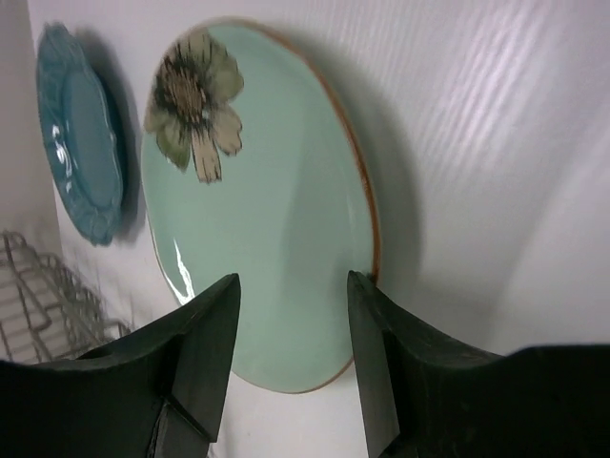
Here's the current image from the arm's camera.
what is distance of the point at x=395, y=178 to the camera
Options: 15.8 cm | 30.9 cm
15.8 cm
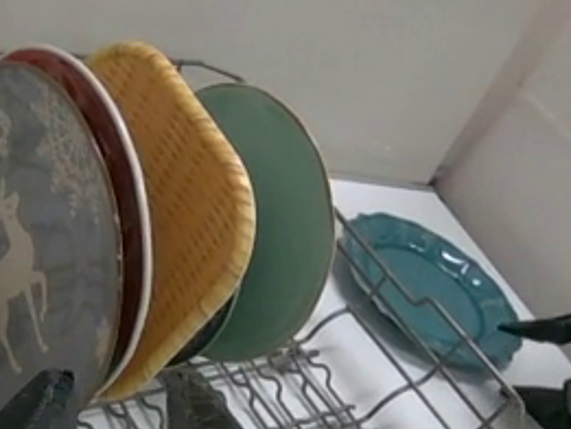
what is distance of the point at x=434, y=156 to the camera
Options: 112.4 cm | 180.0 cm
112.4 cm
